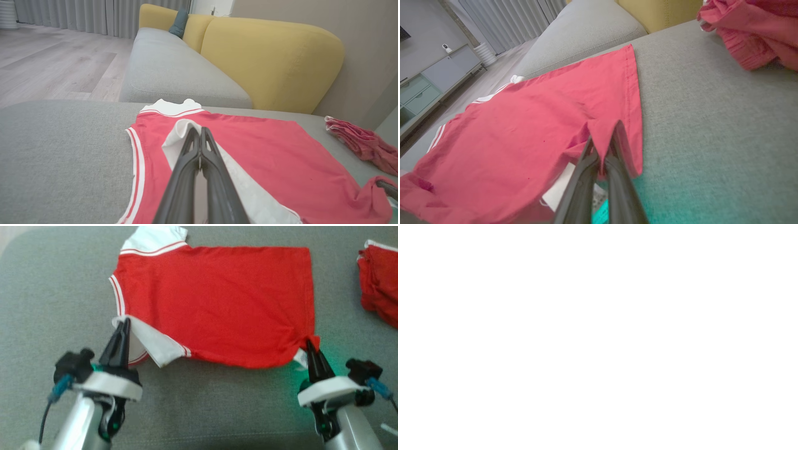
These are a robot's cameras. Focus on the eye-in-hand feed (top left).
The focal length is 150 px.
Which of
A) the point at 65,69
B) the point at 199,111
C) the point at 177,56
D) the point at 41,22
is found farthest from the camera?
the point at 41,22

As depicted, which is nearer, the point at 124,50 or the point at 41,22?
the point at 124,50

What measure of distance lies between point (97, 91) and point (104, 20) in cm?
274.3

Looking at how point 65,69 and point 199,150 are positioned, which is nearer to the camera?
point 199,150

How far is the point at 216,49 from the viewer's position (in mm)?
1203

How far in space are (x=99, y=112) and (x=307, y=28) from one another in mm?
777

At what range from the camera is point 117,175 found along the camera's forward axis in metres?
0.20

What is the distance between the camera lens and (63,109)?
30.3 centimetres

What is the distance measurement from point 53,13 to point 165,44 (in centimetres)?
305.2

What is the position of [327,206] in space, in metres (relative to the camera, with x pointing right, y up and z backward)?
(0.197, -0.135, -0.221)

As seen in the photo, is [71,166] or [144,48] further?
[144,48]

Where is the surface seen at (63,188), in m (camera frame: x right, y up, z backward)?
(-0.159, -0.082, -0.171)

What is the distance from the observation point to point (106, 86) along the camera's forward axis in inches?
47.31

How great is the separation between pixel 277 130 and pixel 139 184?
341 millimetres

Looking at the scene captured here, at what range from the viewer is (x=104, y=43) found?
7.928 feet

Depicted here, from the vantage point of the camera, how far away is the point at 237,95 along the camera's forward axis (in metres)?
0.68

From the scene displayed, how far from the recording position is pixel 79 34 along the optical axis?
8.456ft

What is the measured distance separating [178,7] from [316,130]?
12.147 ft

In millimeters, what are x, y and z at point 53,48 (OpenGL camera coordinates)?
(-1731, 835, -1714)

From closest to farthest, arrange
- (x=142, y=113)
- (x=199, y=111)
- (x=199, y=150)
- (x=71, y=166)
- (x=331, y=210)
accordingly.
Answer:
1. (x=199, y=150)
2. (x=71, y=166)
3. (x=331, y=210)
4. (x=142, y=113)
5. (x=199, y=111)

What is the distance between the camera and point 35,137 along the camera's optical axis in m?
0.23

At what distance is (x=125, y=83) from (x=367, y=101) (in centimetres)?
97.3

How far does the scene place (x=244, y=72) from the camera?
33.66 inches
